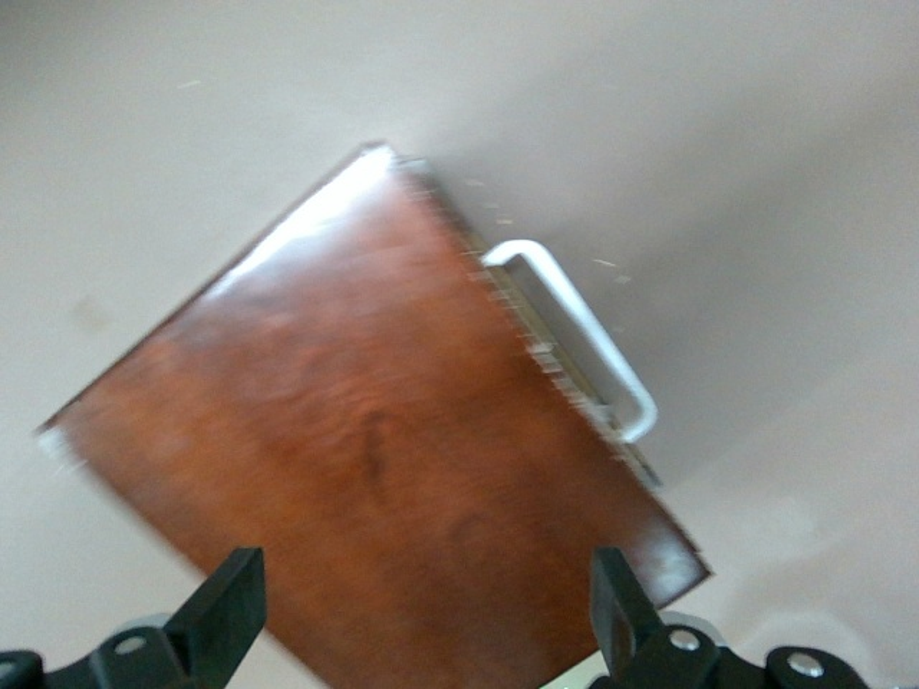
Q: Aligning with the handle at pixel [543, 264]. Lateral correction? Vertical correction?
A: right by 6.4 cm, up by 10.2 cm
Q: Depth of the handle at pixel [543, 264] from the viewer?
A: 38.1 cm
